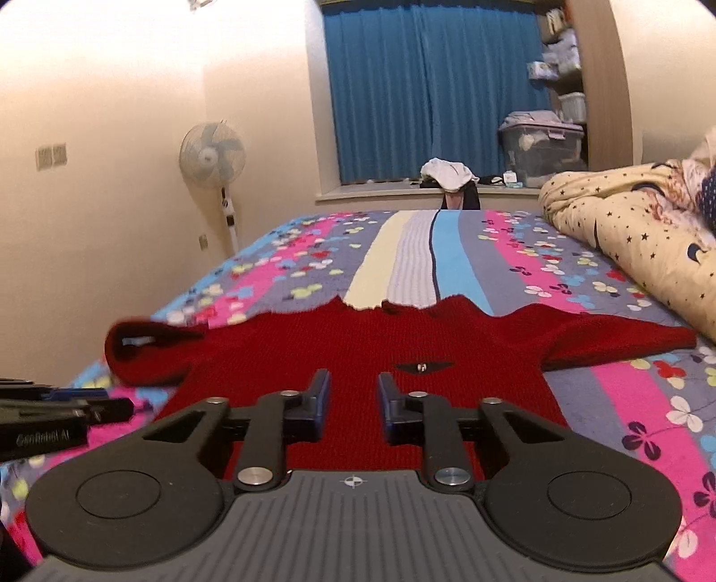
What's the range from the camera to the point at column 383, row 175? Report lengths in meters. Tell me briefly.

Somewhere near 2.643 metres.

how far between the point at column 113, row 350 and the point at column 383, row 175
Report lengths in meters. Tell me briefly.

About 2.535 metres apart.

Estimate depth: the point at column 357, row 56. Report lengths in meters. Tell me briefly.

Maybe 2.250 metres.

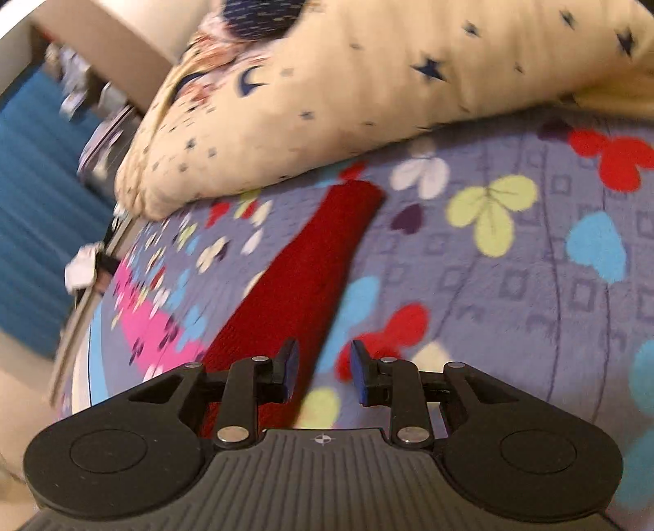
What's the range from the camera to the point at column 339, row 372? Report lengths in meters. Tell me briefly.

Somewhere near 0.196 metres.

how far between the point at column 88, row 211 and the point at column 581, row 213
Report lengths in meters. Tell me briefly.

About 2.601 metres apart.

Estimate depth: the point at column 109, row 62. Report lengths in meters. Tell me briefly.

Maybe 1.245 metres.

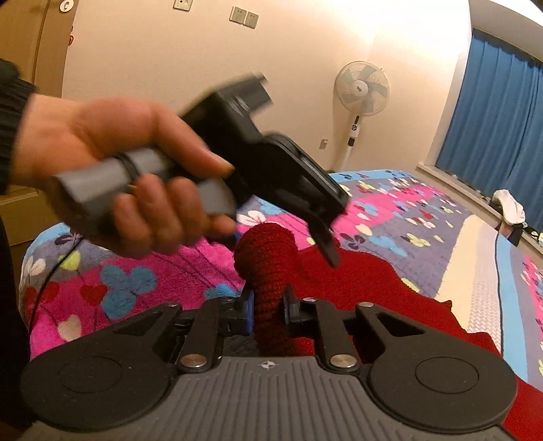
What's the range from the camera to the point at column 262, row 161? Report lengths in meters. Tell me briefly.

Somewhere near 0.184 metres.

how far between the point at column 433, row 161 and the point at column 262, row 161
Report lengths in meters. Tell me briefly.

About 2.515 metres apart.

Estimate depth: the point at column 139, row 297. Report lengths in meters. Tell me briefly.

Maybe 0.237 metres.

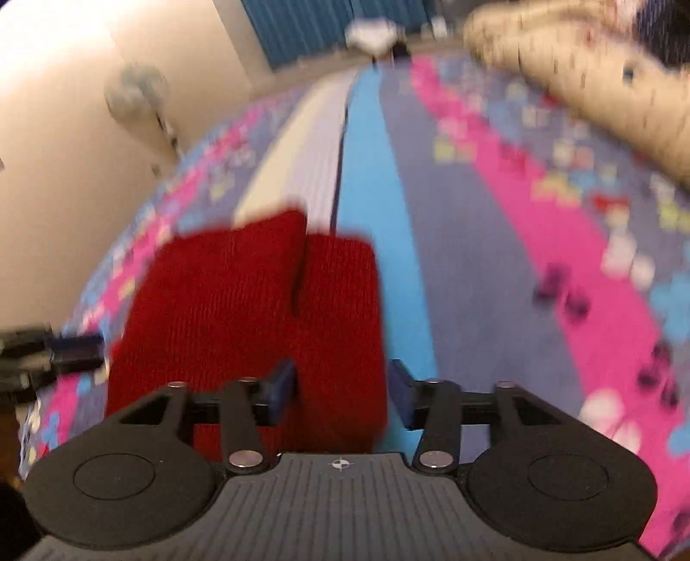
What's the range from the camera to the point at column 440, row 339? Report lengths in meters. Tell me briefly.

Somewhere near 0.266 metres.

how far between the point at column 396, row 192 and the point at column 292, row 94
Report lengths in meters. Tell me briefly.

About 1.199 metres apart.

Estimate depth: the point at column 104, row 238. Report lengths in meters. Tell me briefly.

Maybe 1.433 metres.

